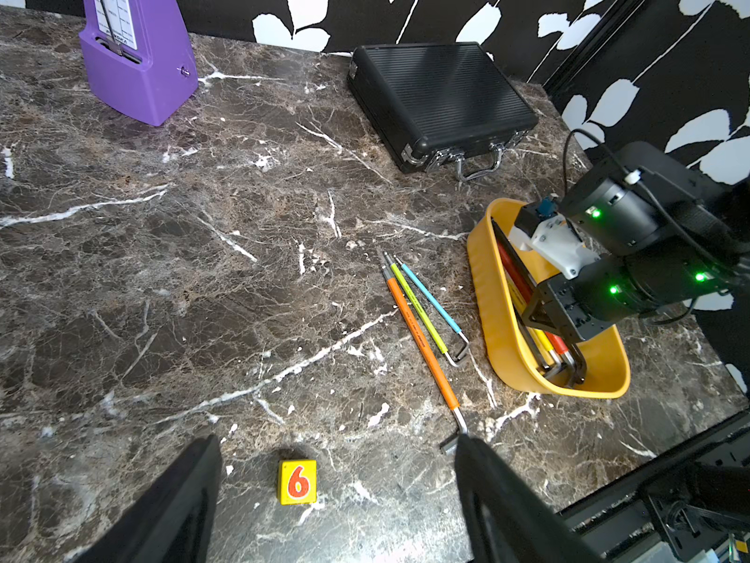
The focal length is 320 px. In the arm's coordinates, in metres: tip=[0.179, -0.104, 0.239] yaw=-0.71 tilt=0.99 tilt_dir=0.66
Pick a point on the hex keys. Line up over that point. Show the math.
Hex keys: pixel (420, 309)
Spot straight below the gripper: (271, 453)
Offset right in the picture ≈ 0.164 m
Offset up in the picture ≈ 0.147 m
Picture right, in the arm's axes = (cos(yaw), sin(yaw)) = (cos(-0.71), sin(-0.71)) = (0.758, -0.652)
Picture up, in the arm's axes = (-sin(yaw), cos(yaw)) = (0.652, 0.758)
Move = offset right × picture right + offset up × picture up = 0.164 × (0.758, -0.652) + 0.147 × (0.652, 0.758) = (0.220, 0.004) m
Goal = tip + move = (0.179, -0.104) + (0.220, 0.004) = (0.399, -0.100) m
Length of the move = √(0.220² + 0.004²) = 0.220 m
Lined up to begin with (within 0.02 m)? 0.220 ≥ 0.02, so no
